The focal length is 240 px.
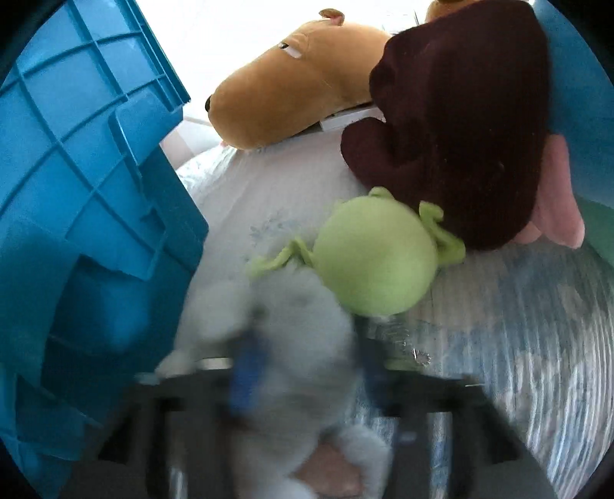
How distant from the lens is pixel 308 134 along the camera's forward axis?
1.075ft

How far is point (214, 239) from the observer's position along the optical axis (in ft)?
0.881

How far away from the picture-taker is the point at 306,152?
30.6cm

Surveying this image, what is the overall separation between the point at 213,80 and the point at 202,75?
0.030 meters

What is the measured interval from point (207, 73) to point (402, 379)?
0.579 metres

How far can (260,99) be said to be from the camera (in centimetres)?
28.9

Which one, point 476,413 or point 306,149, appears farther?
point 306,149

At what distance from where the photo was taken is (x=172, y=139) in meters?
0.472

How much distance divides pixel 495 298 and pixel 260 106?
1.198ft

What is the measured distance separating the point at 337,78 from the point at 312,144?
0.106 meters

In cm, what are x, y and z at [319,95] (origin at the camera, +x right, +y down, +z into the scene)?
(1.9, -22.8, 27.1)

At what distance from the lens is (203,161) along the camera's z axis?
0.480m

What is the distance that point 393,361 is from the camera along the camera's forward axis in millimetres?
75

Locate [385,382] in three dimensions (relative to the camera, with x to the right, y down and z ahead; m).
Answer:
(0.026, 0.040, 0.066)

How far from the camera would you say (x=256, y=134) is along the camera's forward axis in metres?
0.329

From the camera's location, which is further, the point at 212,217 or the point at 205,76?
the point at 205,76
